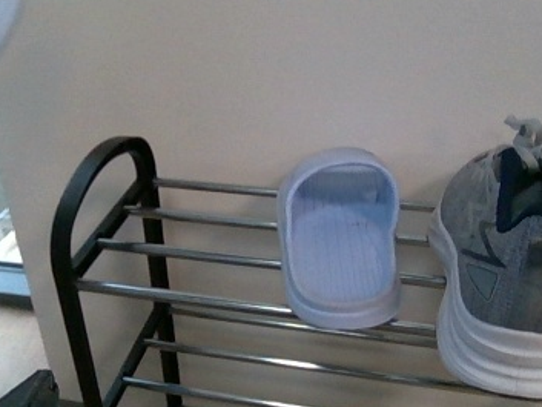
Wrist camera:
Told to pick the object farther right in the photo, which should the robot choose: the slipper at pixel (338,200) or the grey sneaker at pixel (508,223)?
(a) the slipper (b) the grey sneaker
b
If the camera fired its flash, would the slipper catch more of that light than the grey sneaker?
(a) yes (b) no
b
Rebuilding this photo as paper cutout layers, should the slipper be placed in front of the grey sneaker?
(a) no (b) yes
a
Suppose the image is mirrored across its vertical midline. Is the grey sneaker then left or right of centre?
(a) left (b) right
a
